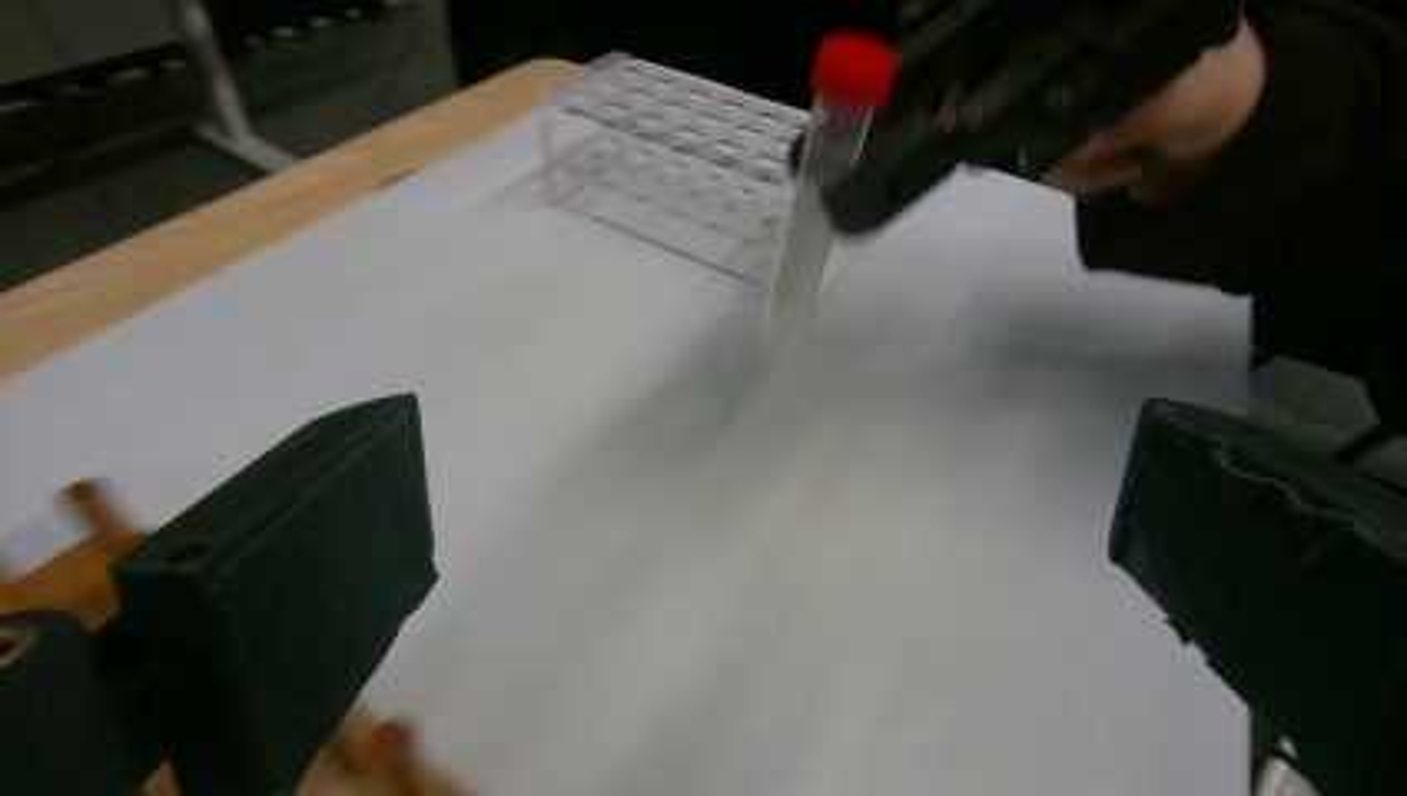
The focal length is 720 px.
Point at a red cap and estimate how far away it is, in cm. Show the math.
Pixel: (857, 58)
Endpoints: (819, 60), (890, 77)
Apparent size = √((890 - 819)² + (77 - 60)²) = 73 px
Real size ≈ 2.0 cm
Depth = focal length · real size / apparent size = 720 · 2.0 / 73 = 19.7 cm
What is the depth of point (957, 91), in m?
0.243
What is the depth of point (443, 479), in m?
0.297
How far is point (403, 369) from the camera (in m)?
0.340
